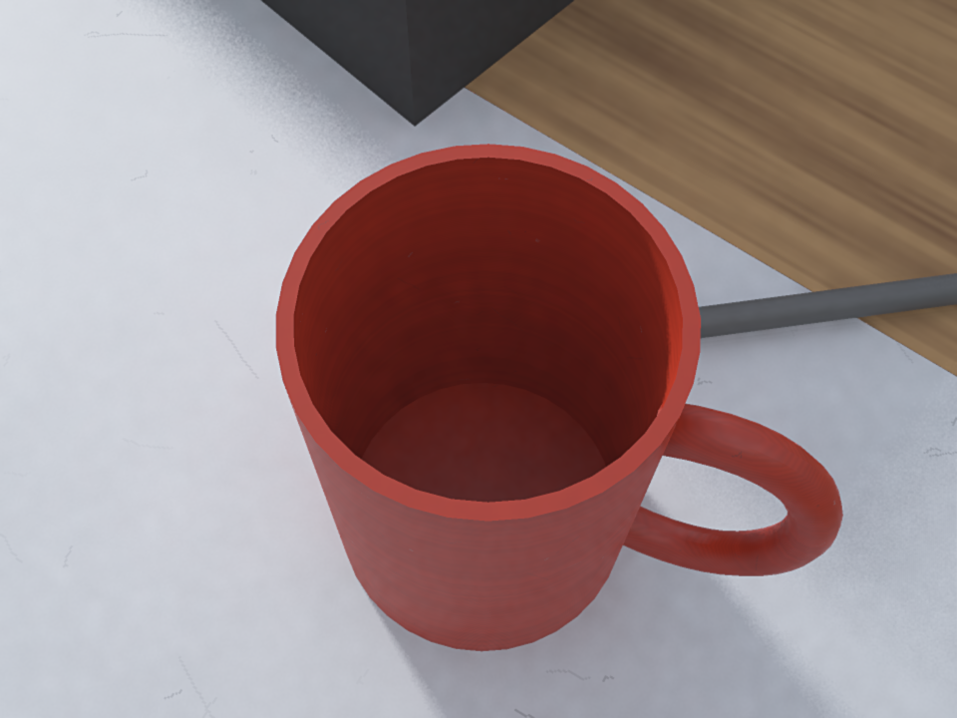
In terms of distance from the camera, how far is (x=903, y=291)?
0.292m

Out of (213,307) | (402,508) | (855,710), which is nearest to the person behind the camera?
(402,508)

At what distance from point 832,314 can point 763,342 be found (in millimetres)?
20

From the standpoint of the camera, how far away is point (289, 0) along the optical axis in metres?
0.331

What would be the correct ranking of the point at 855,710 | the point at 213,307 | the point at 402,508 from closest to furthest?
the point at 402,508
the point at 855,710
the point at 213,307

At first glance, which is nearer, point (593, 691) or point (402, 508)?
point (402, 508)

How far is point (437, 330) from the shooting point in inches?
9.99

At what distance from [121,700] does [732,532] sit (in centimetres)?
14.5

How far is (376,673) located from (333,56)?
186 millimetres

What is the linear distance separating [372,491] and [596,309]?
7.8 cm

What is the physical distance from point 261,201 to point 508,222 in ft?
0.397

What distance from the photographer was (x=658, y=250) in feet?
0.621

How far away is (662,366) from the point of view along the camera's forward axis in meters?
0.202

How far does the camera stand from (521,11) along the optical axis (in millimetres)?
327

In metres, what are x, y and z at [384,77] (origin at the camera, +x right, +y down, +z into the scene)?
(-0.028, -0.082, 0.318)

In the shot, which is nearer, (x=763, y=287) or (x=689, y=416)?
(x=689, y=416)

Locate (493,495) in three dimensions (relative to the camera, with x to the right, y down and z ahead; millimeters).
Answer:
(4, 34, 271)

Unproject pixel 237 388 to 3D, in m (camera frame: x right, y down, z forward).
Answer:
(-0.064, 0.008, 0.287)

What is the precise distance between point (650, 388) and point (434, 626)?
0.075m

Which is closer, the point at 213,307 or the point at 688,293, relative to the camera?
the point at 688,293

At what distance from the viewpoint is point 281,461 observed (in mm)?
279

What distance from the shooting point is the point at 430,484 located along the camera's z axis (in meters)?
0.272

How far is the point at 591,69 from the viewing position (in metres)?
0.335
